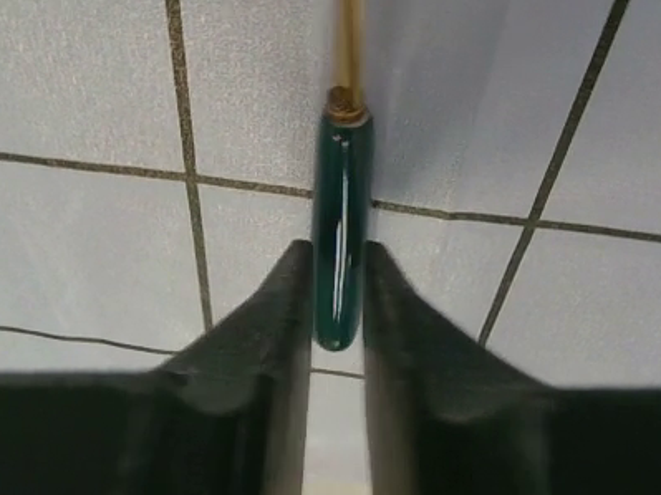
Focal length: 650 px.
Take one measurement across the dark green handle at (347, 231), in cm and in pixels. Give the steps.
Physical size ≈ 1.2 cm
Edge pixels: (314, 230), (366, 233)
Apparent size = √((366 − 314)² + (233 − 230)²) = 52 px
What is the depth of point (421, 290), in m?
0.18
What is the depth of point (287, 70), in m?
0.13
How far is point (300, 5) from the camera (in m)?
0.12
